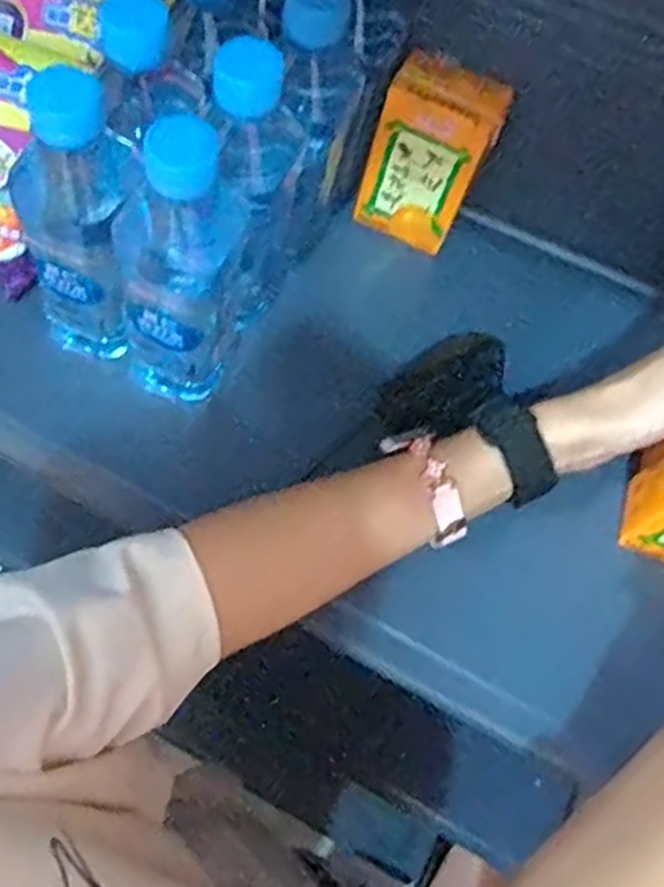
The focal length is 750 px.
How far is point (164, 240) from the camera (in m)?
0.369
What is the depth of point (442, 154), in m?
0.456
